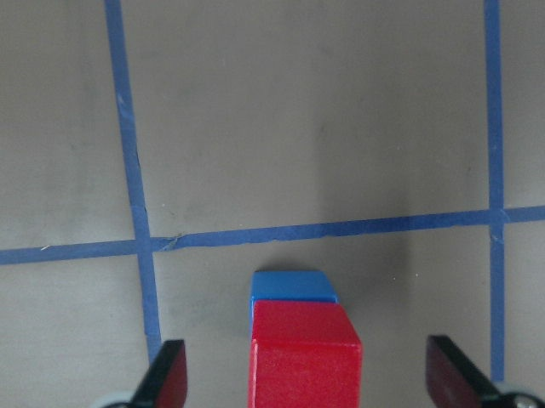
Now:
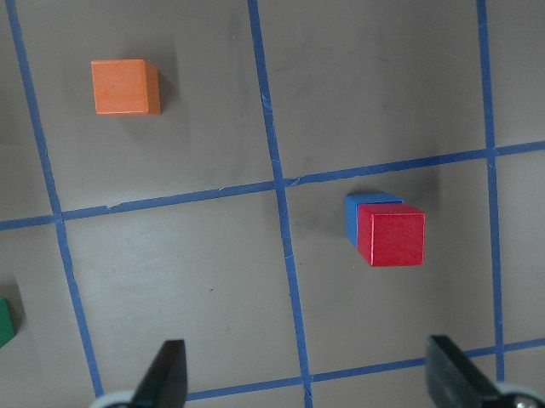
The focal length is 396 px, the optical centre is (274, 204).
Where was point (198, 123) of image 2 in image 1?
[10, 137]
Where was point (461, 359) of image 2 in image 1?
on the gripper
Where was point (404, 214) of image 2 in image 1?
[320, 346]
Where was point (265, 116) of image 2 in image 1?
[122, 133]
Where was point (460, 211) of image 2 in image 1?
[442, 307]
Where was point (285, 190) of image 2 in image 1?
[154, 257]
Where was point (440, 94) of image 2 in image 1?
[417, 116]
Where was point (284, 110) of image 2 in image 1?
[155, 125]
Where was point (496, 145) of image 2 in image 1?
[507, 205]
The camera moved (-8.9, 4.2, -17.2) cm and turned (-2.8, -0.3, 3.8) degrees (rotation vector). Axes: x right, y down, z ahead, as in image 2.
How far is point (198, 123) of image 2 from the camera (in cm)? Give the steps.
Match in image 1: (10, 137)
Lens distortion: small
With the camera's turn undone = (10, 137) rotated by (2.8, 0.3, -3.8) degrees = (6, 135)
Shift in x = 6 - 198 = -192 px
Pixels from centre = 6 - 274 = -268 px
Depth = (focal length · move right - pixels from centre · move ahead) / shift = (396 · (-8.9) - (-268) · (-17.2)) / (-192) = (-3524.4 - 4609.6) / (-192) = -8134 / (-192) = 42.4 cm
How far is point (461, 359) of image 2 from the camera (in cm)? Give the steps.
Match in image 1: it moves with the camera, so can't triangulate
Depth by eye ≈ 12.4 cm
